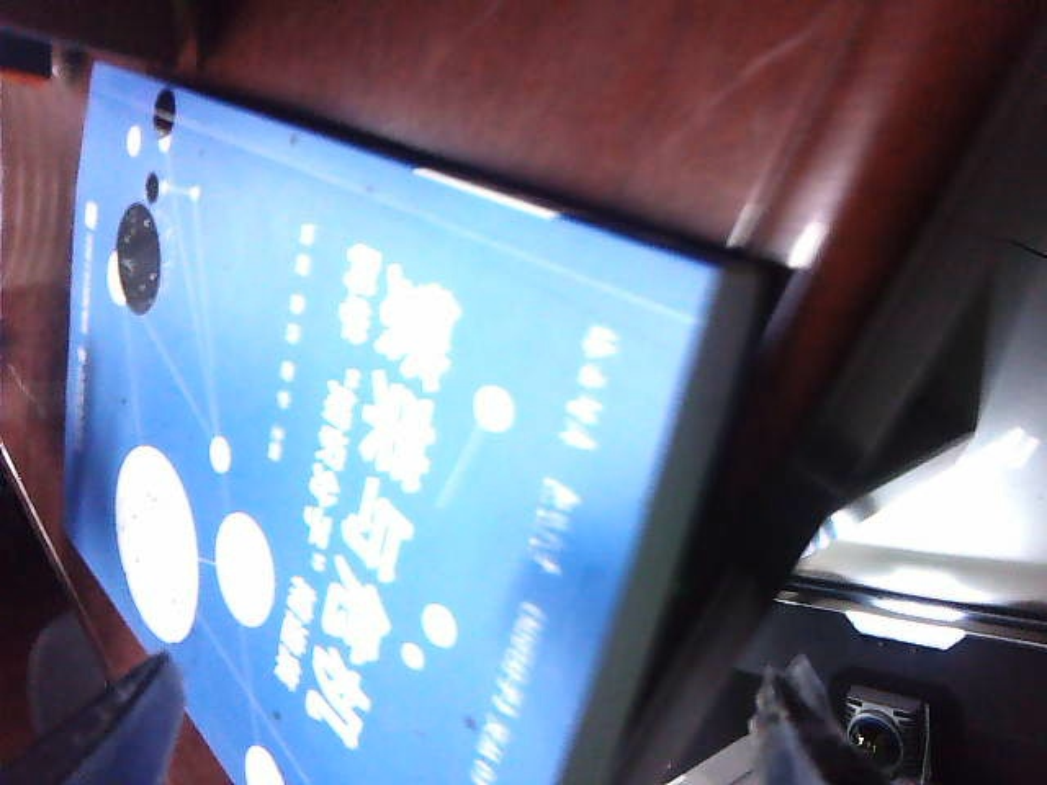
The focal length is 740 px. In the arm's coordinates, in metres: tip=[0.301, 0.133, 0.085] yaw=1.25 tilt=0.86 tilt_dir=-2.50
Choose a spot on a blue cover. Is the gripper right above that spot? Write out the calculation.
Blue cover: at (365, 458)
Spot straight below the gripper: (603, 618)
Offset right in the picture ≈ -0.059 m
Offset up in the picture ≈ 0.017 m
Picture right, in the arm's axes = (cos(yaw), sin(yaw)) = (cos(1.25), sin(1.25)) = (0.315, 0.949)
Picture up, in the arm's axes = (-sin(yaw), cos(yaw)) = (-0.949, 0.315)
Move = offset right × picture right + offset up × picture up = -0.059 × (0.315, 0.949) + 0.017 × (-0.949, 0.315) = (-0.035, -0.051) m
Goal = tip + move = (0.301, 0.133) + (-0.035, -0.051) = (0.266, 0.082) m
Length of the move = √((-0.035)² + (-0.051)²) = 0.062 m
Lined up (within 0.02 m)? 0.062 ≥ 0.02, so no
